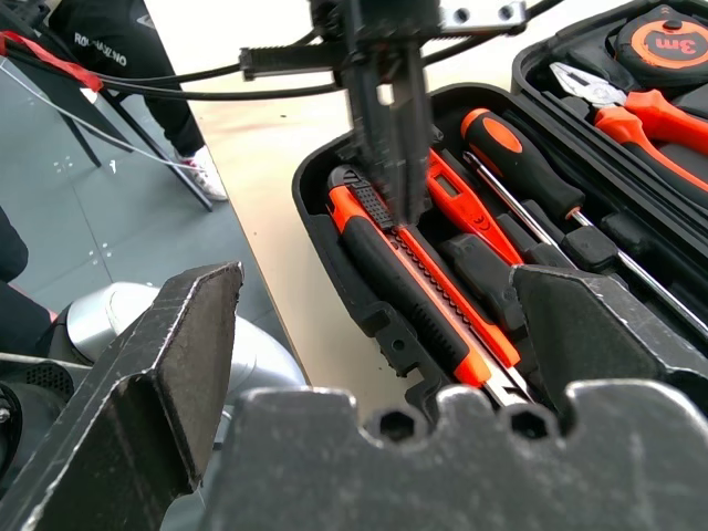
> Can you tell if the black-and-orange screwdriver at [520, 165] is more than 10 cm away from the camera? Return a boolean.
true
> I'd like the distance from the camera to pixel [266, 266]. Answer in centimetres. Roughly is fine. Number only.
24
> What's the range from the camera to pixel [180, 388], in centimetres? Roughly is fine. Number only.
6
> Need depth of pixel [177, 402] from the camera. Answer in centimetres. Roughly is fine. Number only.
6
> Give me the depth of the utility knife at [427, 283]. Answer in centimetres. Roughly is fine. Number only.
20
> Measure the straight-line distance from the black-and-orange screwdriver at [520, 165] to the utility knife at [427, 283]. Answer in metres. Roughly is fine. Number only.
0.09
